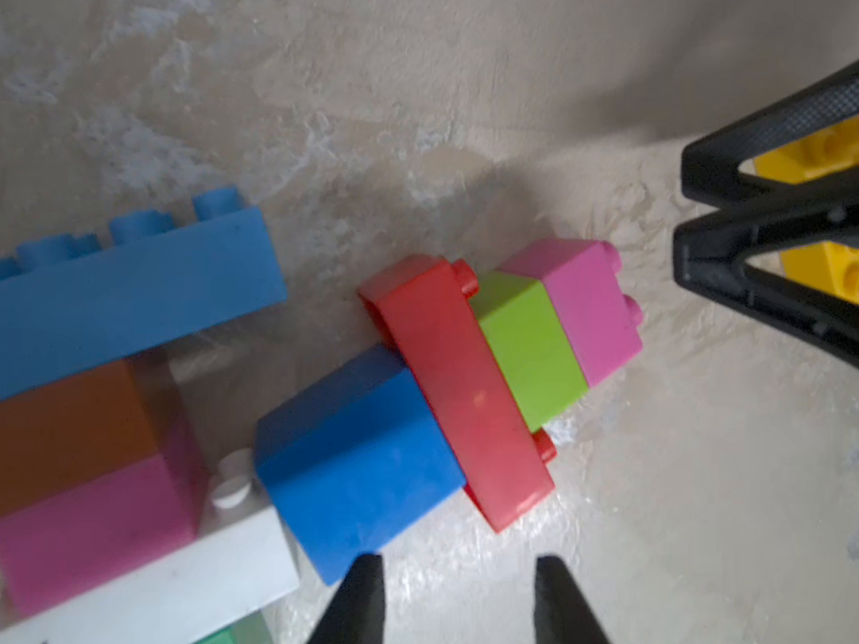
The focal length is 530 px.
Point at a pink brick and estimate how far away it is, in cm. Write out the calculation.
Position in the image: (74, 541)
Endpoints: (85, 483), (131, 569)
Apparent size = √((131 − 85)² + (569 − 483)²) = 98 px
Real size ≈ 1.7 cm
Depth = focal length × real size / apparent size = 530 × 1.7 / 98 = 9.2 cm
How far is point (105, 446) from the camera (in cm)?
9.5
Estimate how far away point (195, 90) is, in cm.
12.4
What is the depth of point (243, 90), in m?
0.127
